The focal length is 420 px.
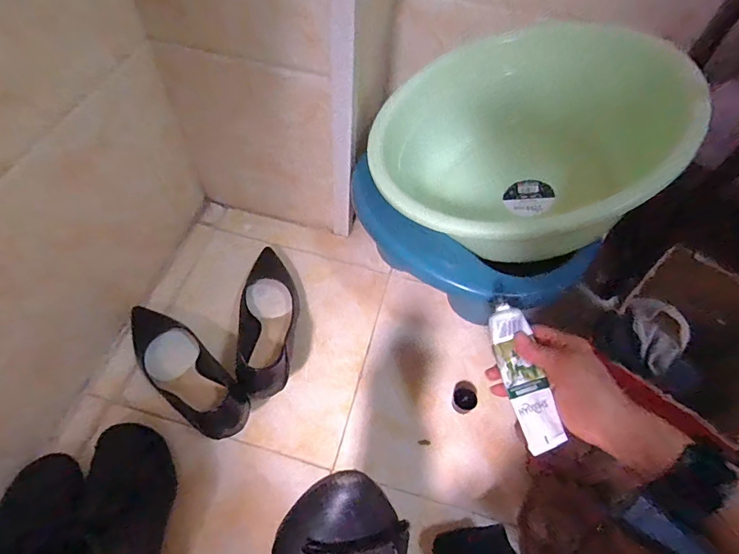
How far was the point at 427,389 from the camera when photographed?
586 millimetres

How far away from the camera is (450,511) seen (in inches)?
19.95

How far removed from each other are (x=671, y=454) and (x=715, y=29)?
0.54 metres

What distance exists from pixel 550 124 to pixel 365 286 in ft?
1.33

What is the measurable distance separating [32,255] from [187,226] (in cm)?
26.8

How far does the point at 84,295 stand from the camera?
1.691 feet

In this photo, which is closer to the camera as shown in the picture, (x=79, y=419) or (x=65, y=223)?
(x=65, y=223)

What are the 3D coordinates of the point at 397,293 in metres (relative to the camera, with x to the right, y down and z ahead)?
(0.042, 0.025, 0.652)

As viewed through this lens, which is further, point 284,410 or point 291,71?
point 284,410

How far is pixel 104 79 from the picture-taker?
45.3 cm

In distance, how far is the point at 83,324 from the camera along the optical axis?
0.53 meters

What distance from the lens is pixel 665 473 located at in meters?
0.33

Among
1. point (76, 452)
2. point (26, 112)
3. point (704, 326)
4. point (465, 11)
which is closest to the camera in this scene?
point (26, 112)

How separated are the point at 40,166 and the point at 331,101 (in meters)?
0.31

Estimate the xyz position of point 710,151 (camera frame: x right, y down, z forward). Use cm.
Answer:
(39.8, -14.6, 49.5)

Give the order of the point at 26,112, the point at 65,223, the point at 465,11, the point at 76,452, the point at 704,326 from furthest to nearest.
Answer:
1. the point at 465,11
2. the point at 704,326
3. the point at 76,452
4. the point at 65,223
5. the point at 26,112

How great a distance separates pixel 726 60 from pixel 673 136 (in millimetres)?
159

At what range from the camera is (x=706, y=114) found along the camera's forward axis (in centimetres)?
42.6

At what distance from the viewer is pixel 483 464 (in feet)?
1.73

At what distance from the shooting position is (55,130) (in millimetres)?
413

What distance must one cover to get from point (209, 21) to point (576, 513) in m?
0.68

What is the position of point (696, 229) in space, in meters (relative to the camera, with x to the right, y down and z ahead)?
(0.452, -0.066, 0.587)

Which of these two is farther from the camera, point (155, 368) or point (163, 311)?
point (163, 311)
